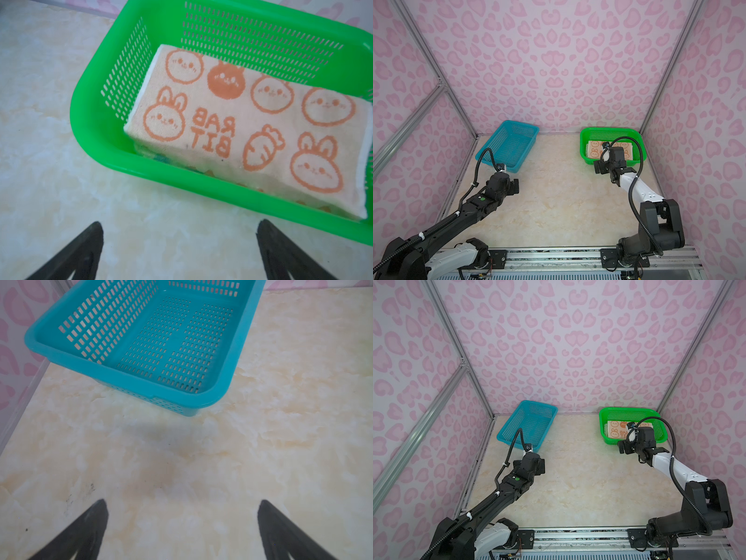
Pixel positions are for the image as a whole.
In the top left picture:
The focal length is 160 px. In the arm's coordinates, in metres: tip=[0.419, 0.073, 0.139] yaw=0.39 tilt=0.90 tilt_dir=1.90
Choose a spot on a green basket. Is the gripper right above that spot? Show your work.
Green basket: at (83, 126)
Spot straight below the gripper: (170, 222)
Gap right in the picture: about -0.084 m
Gap up in the picture: about 0.078 m
Picture right, in the arm's axes = (cos(yaw), sin(yaw)) = (cos(0.39), sin(0.39)) = (0.925, 0.380)
Picture up, in the arm's axes = (-sin(yaw), cos(yaw)) = (-0.380, 0.925)
Move = gap right * picture right + gap up * picture up = -0.084 * (0.925, 0.380) + 0.078 * (-0.380, 0.925) = (-0.107, 0.040) m
Target = tip + move = (0.419, 0.073) + (-0.107, 0.040) = (0.312, 0.113) m
Distance to move = sqrt((-0.107)^2 + 0.040^2) = 0.114 m
Lined up (within 0.02 m)? 0.114 >= 0.02, so no
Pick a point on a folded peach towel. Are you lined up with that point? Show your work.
Folded peach towel: at (247, 126)
Spot straight below the gripper: (170, 222)
Gap right in the picture: about 0.090 m
Gap up in the picture: about 0.100 m
Picture right, in the arm's axes = (cos(yaw), sin(yaw)) = (cos(0.39), sin(0.39)) = (0.925, 0.380)
Picture up, in the arm's axes = (-sin(yaw), cos(yaw)) = (-0.380, 0.925)
Move = gap right * picture right + gap up * picture up = 0.090 * (0.925, 0.380) + 0.100 * (-0.380, 0.925) = (0.045, 0.127) m
Target = tip + move = (0.419, 0.073) + (0.045, 0.127) = (0.464, 0.200) m
Distance to move = sqrt(0.045^2 + 0.127^2) = 0.135 m
Lined up (within 0.02 m)? 0.135 >= 0.02, so no
